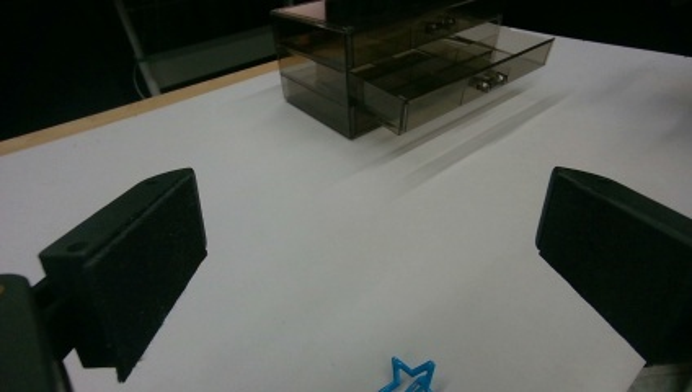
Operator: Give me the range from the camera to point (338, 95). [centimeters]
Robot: 34.3 cm
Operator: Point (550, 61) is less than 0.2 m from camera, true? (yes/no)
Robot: no
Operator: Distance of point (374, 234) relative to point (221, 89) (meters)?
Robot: 0.360 m
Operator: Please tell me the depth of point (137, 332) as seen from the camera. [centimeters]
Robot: 6.4 cm
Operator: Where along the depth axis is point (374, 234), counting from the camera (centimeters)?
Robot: 26.0 cm
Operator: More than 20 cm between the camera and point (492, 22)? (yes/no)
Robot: yes
